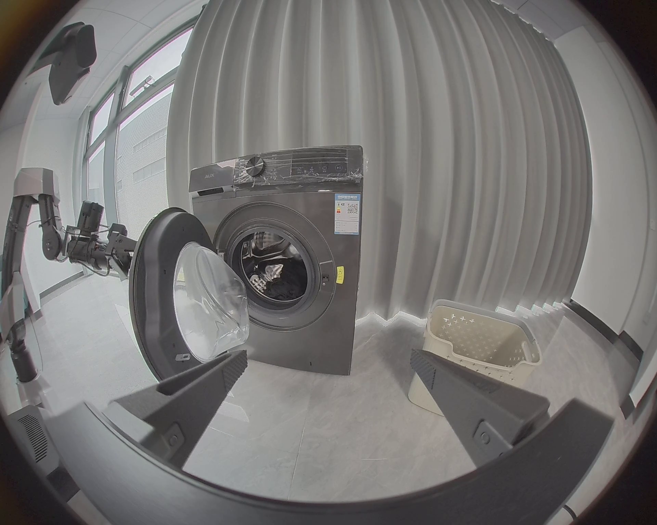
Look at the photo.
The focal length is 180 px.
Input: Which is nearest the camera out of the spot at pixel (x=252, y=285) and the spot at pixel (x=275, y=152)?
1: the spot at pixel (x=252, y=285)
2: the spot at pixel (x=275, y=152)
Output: 2
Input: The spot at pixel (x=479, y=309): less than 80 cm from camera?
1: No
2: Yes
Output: 2
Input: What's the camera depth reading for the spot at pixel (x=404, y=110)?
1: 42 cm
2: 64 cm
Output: 2
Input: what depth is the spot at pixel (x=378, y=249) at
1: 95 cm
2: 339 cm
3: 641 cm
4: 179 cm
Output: 1
